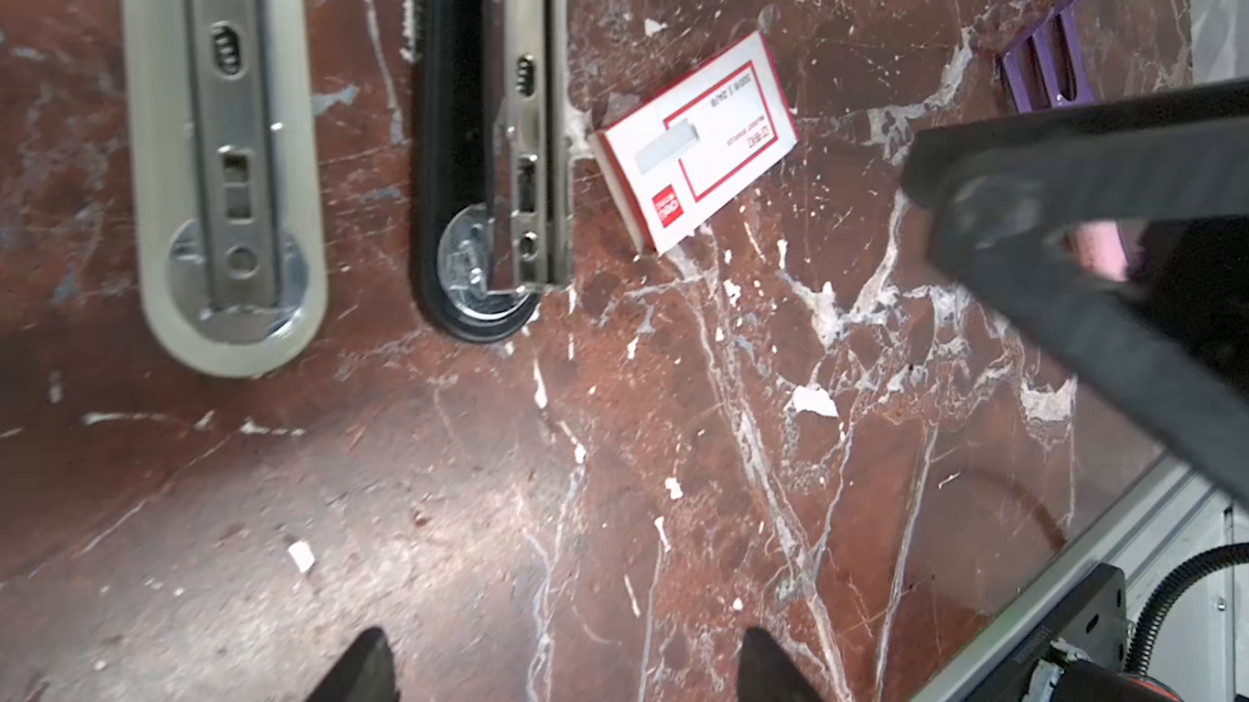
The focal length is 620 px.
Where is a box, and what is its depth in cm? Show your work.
Pixel: (679, 157)
Endpoints: (666, 90), (736, 196)
Apparent size = √((736 − 666)² + (196 − 90)²) = 127 px
Actual size ≈ 4.0 cm
Distance = focal length × actual size / apparent size = 620 × 4.0 / 127 = 19.5 cm
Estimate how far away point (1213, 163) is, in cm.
7.5
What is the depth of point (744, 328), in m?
0.224
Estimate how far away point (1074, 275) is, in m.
0.085
